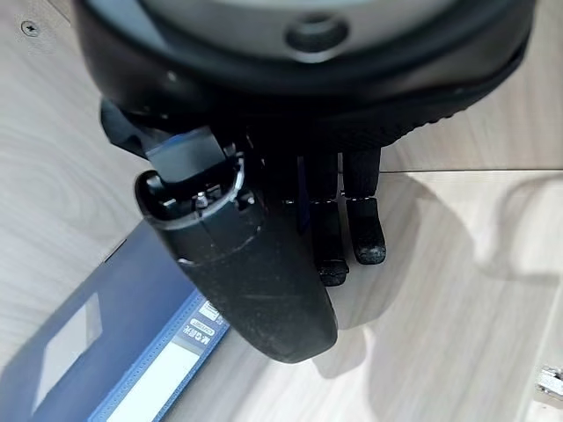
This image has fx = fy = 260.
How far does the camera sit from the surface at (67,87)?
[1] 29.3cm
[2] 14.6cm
[1] 29.3cm
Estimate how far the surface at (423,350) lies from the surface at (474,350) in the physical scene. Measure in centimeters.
1.7cm
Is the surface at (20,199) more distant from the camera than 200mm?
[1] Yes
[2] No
[1] Yes
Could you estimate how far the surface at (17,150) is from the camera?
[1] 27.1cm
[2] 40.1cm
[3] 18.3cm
[1] 27.1cm
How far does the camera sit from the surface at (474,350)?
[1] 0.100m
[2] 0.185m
[1] 0.100m
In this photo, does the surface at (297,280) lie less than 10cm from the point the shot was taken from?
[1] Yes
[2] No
[1] Yes
